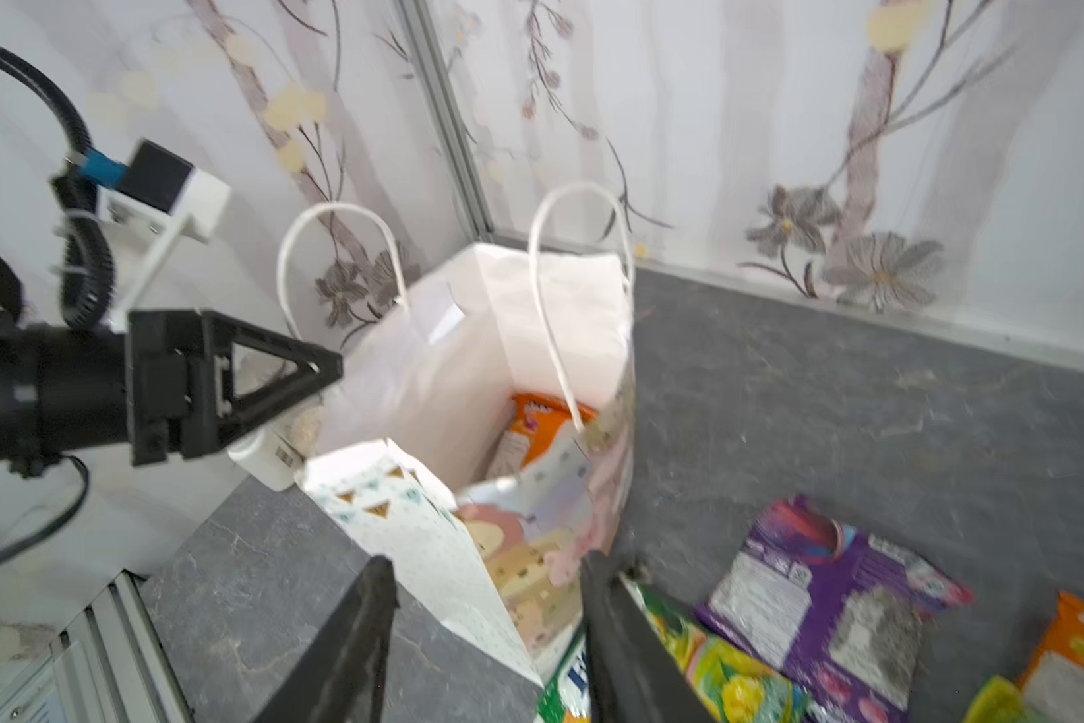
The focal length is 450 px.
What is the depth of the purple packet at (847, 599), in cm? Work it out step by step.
Actual size ≈ 11.6 cm
Edges: (793, 681), (887, 541)
Apparent size = sqrt((887 - 793)^2 + (681 - 541)^2) = 169 px
Depth = focal length * actual size / apparent size = 450 * 11.6 / 169 = 30.9 cm
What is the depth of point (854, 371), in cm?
46.9
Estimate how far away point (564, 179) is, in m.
0.703
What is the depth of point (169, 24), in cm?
46.4
